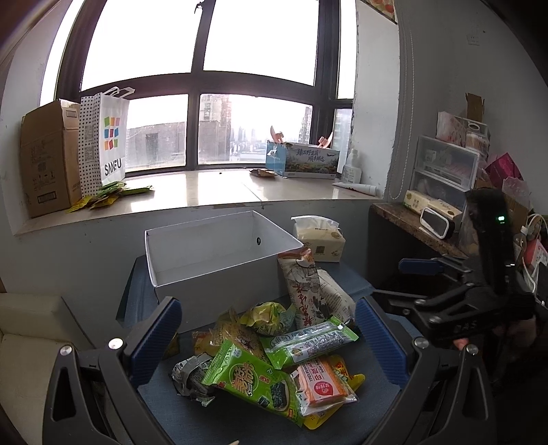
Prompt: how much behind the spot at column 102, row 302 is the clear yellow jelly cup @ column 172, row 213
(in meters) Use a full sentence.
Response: The camera can't see the clear yellow jelly cup from here.

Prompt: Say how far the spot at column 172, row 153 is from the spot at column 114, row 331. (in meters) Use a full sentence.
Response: The spot at column 114, row 331 lies at a distance from the spot at column 172, row 153 of about 0.871 m.

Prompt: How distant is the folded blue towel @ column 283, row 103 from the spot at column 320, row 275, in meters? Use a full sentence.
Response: The camera can't see the folded blue towel from here.

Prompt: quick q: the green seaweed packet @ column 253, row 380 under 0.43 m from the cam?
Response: yes

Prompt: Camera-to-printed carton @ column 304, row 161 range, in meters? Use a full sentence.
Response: From the lens, the printed carton @ column 304, row 161 is about 0.922 m away.

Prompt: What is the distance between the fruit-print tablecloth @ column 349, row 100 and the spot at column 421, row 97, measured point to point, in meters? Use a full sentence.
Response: No fruit-print tablecloth in view, so I can't say.

